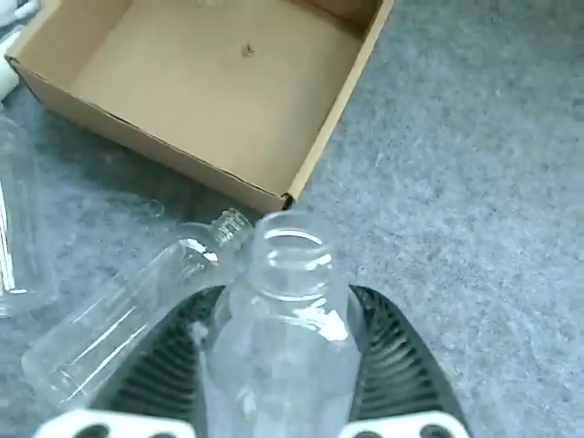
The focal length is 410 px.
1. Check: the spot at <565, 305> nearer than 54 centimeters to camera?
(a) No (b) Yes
(b)
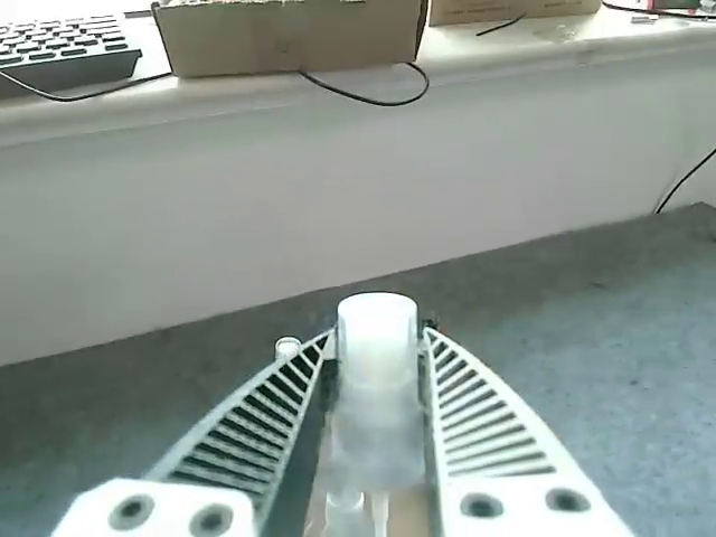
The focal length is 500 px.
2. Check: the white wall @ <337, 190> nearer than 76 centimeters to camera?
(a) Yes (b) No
(a)
